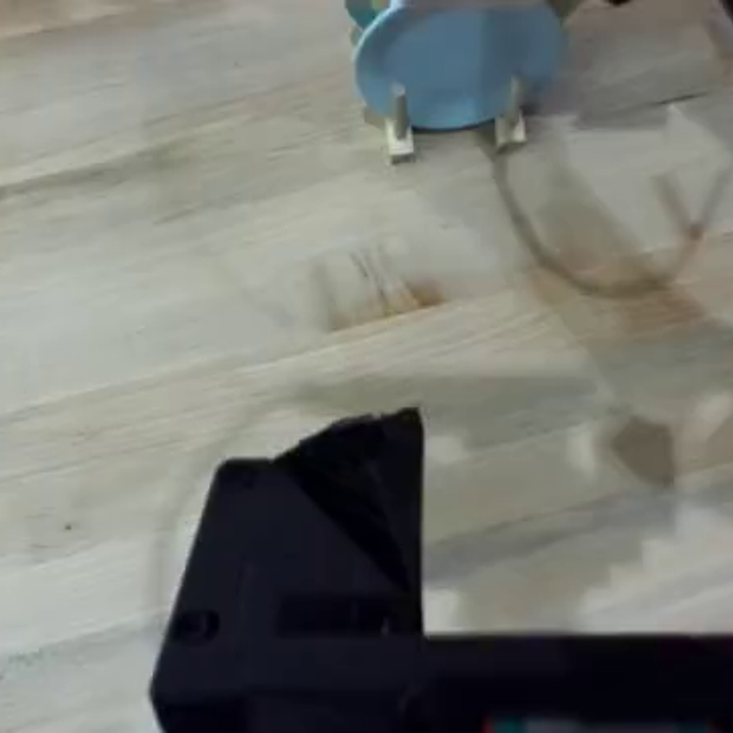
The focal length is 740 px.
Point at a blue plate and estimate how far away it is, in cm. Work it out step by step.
Position in the image: (461, 47)
Endpoints: (355, 67), (558, 64)
Span in pixels = √((558 − 355)² + (67 − 64)²) = 203 px
Real span ≈ 10.8 cm
Distance from the camera = focal length × real span ÷ span in pixels = 740 × 10.8 ÷ 203 = 39.4 cm
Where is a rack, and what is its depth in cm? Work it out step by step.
Position in the image: (455, 92)
Endpoints: (357, 81), (550, 81)
Span in pixels = 550 − 357 = 193 px
Real span ≈ 10.6 cm
Distance from the camera = focal length × real span ÷ span in pixels = 740 × 10.6 ÷ 193 = 40.6 cm
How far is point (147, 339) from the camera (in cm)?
45.0
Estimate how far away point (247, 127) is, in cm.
46.2
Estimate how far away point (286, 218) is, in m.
0.458
